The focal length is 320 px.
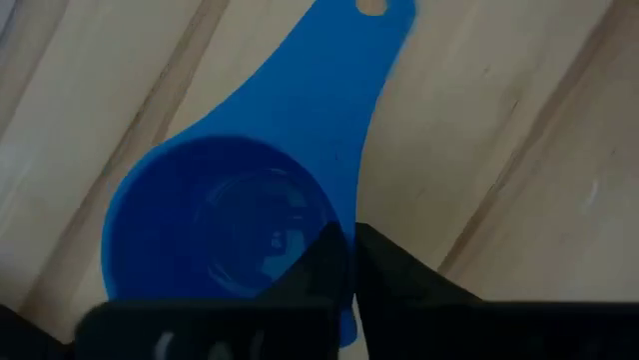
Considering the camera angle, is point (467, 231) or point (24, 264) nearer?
point (467, 231)

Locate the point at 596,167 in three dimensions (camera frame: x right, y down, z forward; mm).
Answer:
(112, -7, 130)

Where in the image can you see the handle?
[329, 80]

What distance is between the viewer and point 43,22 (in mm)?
150

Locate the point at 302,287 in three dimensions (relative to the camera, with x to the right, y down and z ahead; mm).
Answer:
(-4, 20, 63)

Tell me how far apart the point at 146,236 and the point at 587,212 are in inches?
6.75

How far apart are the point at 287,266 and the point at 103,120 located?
0.359ft

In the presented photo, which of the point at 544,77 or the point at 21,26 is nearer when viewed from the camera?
the point at 544,77

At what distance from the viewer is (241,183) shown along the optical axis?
0.133m

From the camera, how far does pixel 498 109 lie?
132 mm

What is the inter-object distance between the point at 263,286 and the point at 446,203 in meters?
0.084

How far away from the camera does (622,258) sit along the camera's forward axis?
13.1cm

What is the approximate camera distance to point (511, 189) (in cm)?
13.3

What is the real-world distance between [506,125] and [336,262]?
102mm

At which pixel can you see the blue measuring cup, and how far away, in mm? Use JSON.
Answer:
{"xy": [221, 230], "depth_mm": 133}

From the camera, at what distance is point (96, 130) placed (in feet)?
0.491

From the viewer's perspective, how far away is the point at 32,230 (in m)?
0.155

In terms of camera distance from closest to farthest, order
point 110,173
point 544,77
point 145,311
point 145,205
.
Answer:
point 145,311, point 145,205, point 544,77, point 110,173

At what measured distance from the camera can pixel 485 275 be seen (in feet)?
0.446
